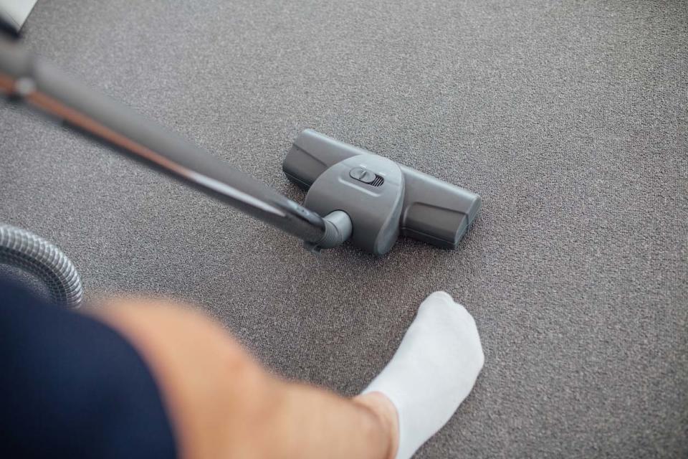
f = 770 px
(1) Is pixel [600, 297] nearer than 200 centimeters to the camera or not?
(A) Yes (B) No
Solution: A
